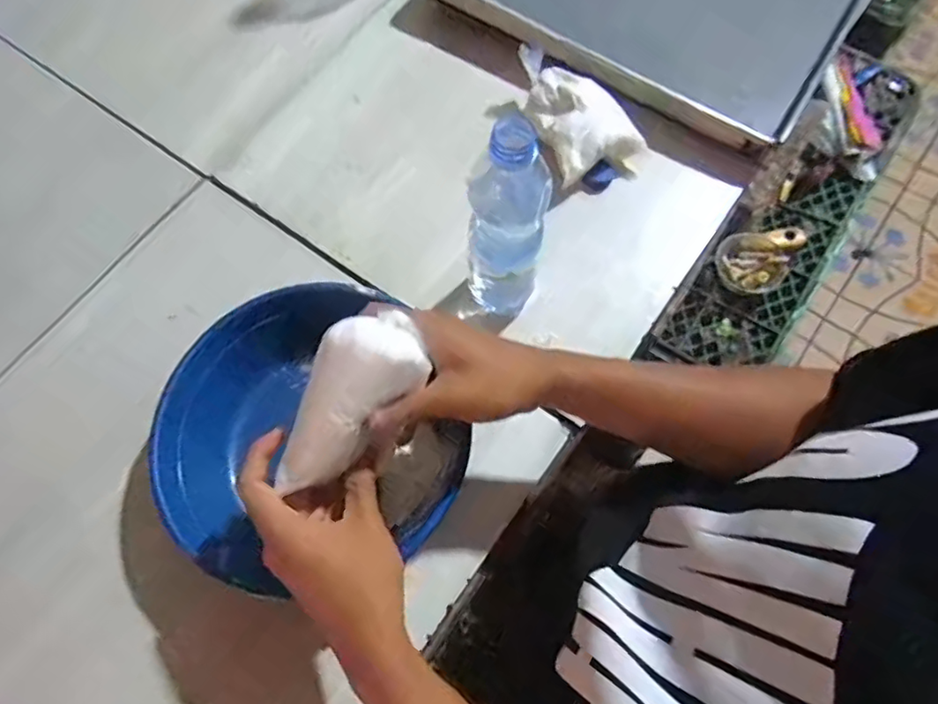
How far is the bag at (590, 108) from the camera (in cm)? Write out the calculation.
Edge pixels: (520, 44), (586, 173)
Physical span ≈ 15.8 cm
Span in the image = √((586 - 520)² + (173 - 44)²) = 145 px
Focal length ≈ 590 px
Distance = focal length × physical span / span in the image = 590 × 15.8 / 145 = 64.3 cm
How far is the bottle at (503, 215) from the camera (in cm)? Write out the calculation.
Edge pixels: (508, 114), (508, 317)
Physical span ≈ 16.8 cm
Span in the image = 317 - 114 = 203 px
Distance = focal length × physical span / span in the image = 590 × 16.8 / 203 = 48.8 cm
